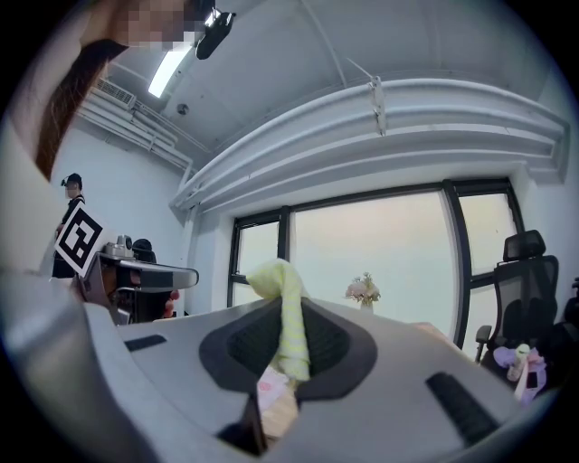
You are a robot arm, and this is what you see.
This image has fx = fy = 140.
From this vantage point, how far off is pixel <180, 173>?
A) 2.1 meters
B) 1.3 meters
C) 3.5 meters
=> A
Tell me the distance between pixel <261, 261> and pixel <333, 282>.
A) 0.9 meters
B) 1.8 meters
C) 3.3 meters
=> A
which one closer to camera, pixel <333, 282> or pixel <382, 129>?
A) pixel <333, 282>
B) pixel <382, 129>
=> B
I need to know: is pixel <276, 203> nearer the camera than pixel <398, 184> is?
A) No
B) Yes
=> A
What's the spatial distance between pixel <403, 205> and pixel <276, 203>?
A) 2.7 meters
B) 1.3 meters
=> B
Which is nearest the camera out of pixel <261, 261> and pixel <403, 205>?
A) pixel <261, 261>
B) pixel <403, 205>
=> B
